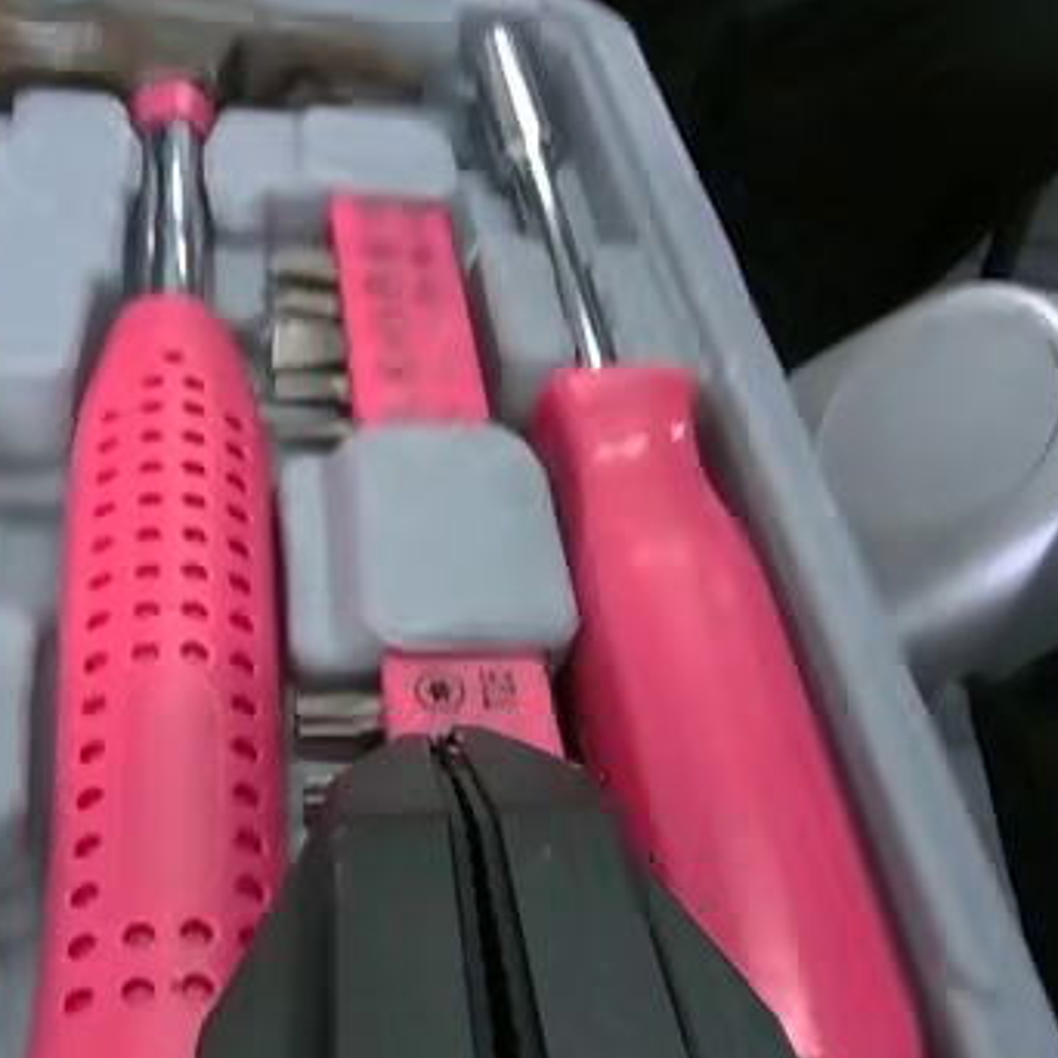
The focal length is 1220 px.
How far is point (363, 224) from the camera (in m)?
0.165
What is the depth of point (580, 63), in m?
0.201
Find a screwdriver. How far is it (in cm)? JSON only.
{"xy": [694, 713], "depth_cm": 11.5}
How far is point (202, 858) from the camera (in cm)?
10.2
